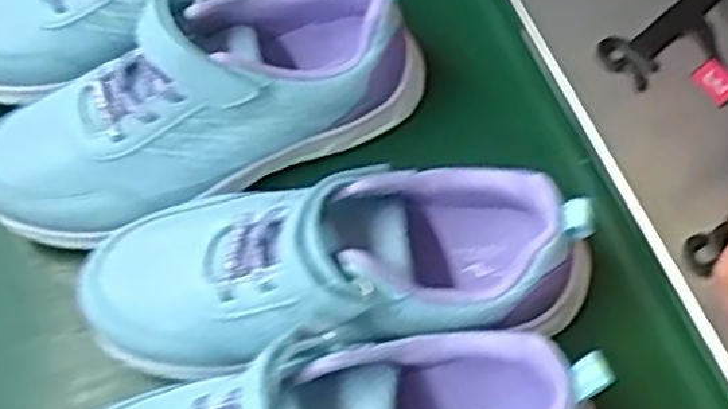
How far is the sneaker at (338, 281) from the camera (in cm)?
39.0
